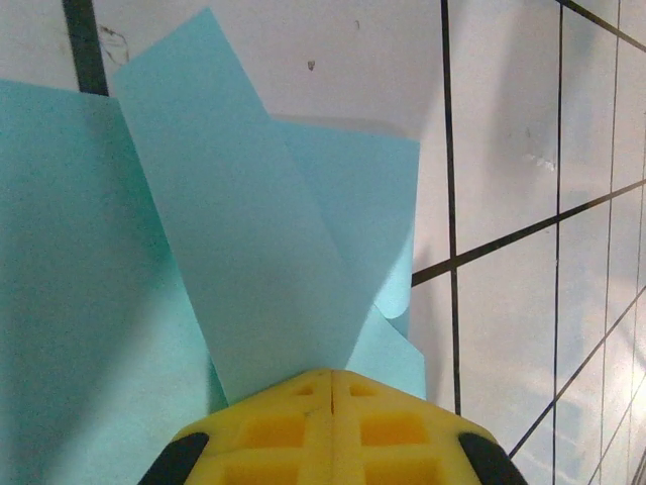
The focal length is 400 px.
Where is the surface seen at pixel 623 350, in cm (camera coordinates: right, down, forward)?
(24.8, 8.6, 32.5)

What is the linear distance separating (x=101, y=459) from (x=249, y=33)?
0.260 ft

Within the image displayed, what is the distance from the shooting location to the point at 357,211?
9.8 centimetres

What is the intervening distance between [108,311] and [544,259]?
189 mm

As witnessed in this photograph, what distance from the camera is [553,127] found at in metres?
0.185

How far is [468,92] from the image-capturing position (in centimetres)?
13.1

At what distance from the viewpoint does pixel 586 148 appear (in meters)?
0.221

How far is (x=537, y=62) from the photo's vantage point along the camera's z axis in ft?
0.546

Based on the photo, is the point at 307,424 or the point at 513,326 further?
the point at 513,326

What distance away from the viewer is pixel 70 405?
0.199 ft

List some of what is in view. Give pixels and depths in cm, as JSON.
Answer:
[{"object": "paper", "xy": [251, 254], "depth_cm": 7.7}]

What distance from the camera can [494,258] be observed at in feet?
0.503

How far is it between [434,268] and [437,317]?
0.055 ft

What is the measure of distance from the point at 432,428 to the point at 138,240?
0.058 meters

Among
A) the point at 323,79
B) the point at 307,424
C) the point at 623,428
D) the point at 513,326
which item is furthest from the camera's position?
the point at 623,428

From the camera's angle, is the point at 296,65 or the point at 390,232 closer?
the point at 296,65

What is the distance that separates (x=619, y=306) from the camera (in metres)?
0.304

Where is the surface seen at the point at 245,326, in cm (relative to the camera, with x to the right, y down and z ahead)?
(-1.5, 1.6, 7.8)
